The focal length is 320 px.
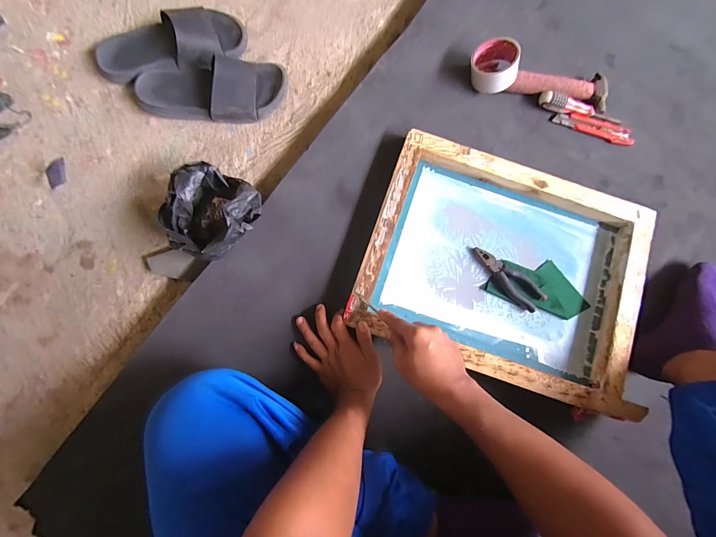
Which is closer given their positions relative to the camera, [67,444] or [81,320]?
[67,444]

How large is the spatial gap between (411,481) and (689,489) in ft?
1.16

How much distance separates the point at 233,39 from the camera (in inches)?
24.57

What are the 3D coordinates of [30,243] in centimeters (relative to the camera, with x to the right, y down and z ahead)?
(-58.9, -4.6, 57.7)

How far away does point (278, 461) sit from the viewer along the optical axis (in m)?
0.39

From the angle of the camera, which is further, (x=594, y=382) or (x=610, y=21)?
(x=610, y=21)

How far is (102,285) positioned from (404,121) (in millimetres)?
632

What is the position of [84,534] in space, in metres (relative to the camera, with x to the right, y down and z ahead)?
(-0.431, 0.419, 0.504)

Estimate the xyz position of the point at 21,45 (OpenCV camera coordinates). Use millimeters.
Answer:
(-637, -421, 606)

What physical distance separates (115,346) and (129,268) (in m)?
0.14

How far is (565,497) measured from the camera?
0.31 meters

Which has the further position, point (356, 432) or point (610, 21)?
point (610, 21)

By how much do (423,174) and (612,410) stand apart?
19.35 inches

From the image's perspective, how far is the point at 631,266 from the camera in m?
0.55

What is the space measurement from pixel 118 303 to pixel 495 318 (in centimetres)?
67.5

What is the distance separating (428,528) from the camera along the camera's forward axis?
1.547 ft

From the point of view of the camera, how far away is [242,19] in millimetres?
650

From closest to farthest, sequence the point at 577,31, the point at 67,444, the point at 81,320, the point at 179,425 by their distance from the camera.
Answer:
the point at 179,425
the point at 67,444
the point at 81,320
the point at 577,31

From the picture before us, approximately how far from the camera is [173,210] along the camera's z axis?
0.51 meters

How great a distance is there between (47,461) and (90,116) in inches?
23.80

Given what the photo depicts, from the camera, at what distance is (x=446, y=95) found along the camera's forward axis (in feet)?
2.04

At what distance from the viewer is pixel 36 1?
2.016 feet

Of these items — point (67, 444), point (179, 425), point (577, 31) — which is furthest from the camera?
point (577, 31)
